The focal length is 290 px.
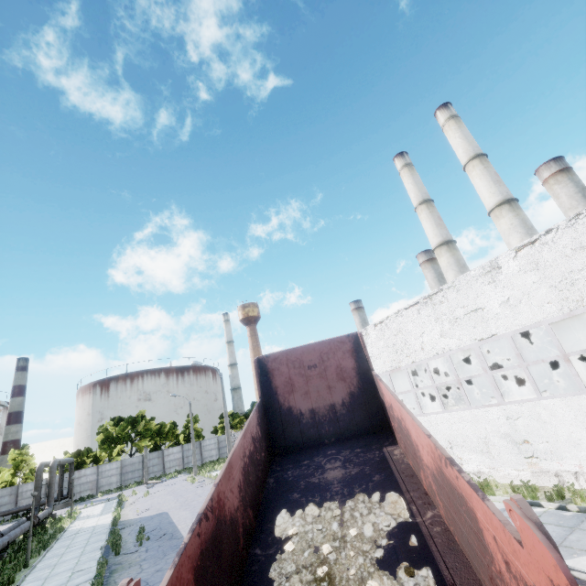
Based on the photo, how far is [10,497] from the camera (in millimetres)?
37750

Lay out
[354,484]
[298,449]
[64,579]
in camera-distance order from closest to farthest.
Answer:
[354,484] → [298,449] → [64,579]

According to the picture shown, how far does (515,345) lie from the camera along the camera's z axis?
1098 centimetres

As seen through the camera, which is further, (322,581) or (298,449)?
(298,449)

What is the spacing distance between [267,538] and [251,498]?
2.19 ft

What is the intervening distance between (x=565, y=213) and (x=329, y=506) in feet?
271

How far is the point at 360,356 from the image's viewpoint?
805cm

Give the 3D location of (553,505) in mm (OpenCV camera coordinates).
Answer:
(7585, 6198, 8531)

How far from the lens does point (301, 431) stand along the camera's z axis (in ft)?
24.6

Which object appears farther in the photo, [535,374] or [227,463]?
[535,374]

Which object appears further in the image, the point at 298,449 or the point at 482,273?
the point at 482,273

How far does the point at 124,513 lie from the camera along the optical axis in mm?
23406

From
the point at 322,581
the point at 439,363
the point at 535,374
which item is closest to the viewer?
the point at 322,581

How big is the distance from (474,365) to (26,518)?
4243cm

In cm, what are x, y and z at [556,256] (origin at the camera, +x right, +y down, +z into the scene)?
(889, -122, 989)

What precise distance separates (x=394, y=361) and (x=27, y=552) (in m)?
21.9

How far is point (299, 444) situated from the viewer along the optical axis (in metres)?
7.38

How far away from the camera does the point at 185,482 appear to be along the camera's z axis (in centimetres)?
3244

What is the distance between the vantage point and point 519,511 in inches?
79.6

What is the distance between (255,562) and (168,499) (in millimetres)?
26664

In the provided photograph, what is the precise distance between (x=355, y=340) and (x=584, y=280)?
25.3 ft

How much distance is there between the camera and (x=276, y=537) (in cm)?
468

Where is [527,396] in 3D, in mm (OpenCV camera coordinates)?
(12913, 5663, 16109)
